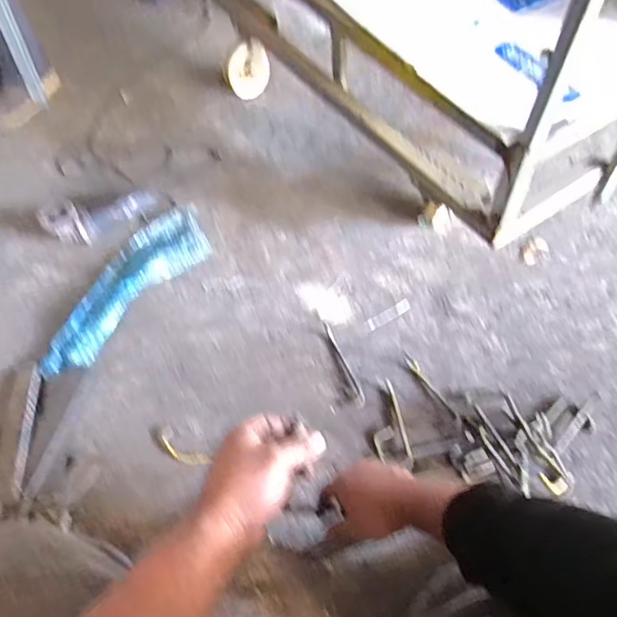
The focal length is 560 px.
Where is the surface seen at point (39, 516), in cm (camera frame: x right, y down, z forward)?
(-50.7, 39.2, 100.6)

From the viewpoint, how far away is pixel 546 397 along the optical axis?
3.738ft

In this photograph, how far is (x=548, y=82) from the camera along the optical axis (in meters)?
0.897

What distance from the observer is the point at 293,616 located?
3.041ft

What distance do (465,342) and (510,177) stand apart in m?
0.365

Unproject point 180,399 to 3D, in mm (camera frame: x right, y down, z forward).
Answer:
(-276, 201, 1185)

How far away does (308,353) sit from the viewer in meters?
1.229

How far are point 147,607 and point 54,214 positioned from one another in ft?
3.910

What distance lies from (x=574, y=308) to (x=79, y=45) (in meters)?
1.801

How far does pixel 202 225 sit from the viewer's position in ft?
4.748

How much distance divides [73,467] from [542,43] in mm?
1233

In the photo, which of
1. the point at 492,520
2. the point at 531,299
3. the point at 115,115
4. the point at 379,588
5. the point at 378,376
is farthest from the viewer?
the point at 115,115

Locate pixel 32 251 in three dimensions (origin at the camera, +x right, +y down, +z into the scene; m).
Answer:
(-0.691, -0.134, 1.423)

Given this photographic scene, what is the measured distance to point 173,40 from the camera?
204.4cm

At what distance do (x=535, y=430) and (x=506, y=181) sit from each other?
47.1 cm

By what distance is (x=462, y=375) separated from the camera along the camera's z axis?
1.179 m

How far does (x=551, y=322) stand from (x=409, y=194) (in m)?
0.502

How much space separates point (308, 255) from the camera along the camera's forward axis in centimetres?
139.7

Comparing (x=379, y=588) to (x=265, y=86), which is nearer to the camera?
(x=379, y=588)

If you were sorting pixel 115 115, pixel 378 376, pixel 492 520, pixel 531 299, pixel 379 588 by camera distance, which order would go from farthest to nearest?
1. pixel 115 115
2. pixel 531 299
3. pixel 378 376
4. pixel 379 588
5. pixel 492 520

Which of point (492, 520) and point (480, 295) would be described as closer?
point (492, 520)

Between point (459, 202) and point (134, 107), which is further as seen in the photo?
point (134, 107)

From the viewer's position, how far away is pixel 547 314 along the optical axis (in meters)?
1.267
